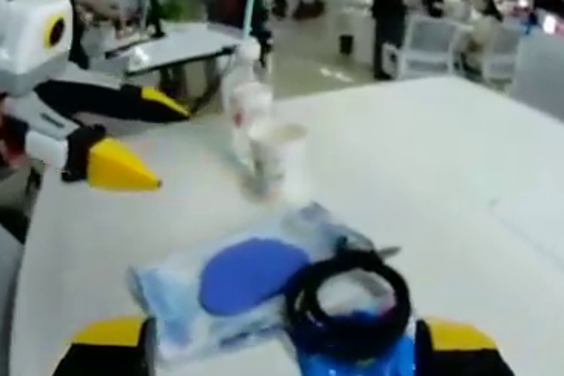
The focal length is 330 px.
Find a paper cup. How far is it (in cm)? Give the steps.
Position in the image: (290, 184)
Endpoints: (276, 120), (280, 195)
Span in pixels = √((280 − 276)² + (195 − 120)²) = 75 px
Physical span ≈ 9.8 cm
Distance = focal length × physical span / span in pixels = 330 × 9.8 / 75 = 43.1 cm
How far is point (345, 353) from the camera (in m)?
0.21
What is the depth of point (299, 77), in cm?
360.0
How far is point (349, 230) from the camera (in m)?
0.32
